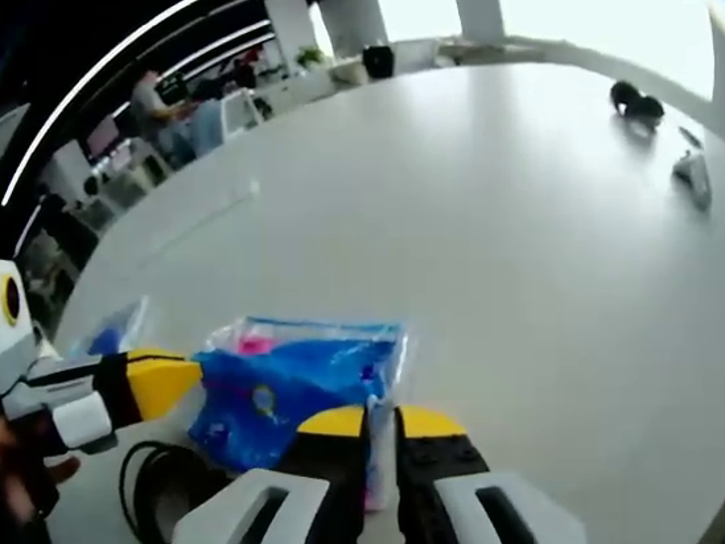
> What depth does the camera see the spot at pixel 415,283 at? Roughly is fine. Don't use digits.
one hundred ninety-four millimetres
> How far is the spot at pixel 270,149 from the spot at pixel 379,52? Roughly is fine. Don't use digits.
one thousand eight hundred eighty-five millimetres
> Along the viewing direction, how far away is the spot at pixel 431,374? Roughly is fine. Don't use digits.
one hundred forty-seven millimetres
